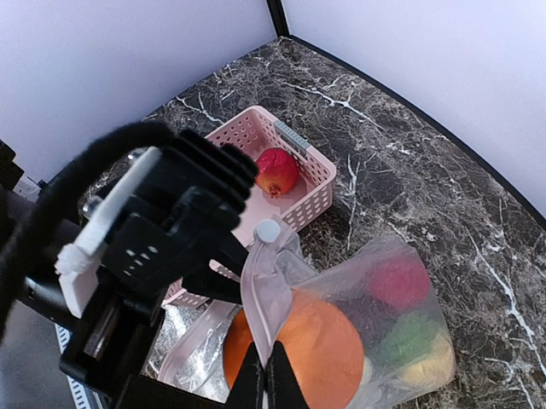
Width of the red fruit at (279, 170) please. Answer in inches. 2.7 inches
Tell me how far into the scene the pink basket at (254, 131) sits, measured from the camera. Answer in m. 0.510 meters
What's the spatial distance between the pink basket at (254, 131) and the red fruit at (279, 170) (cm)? 12.4 centimeters
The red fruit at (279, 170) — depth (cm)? 42.6 centimeters
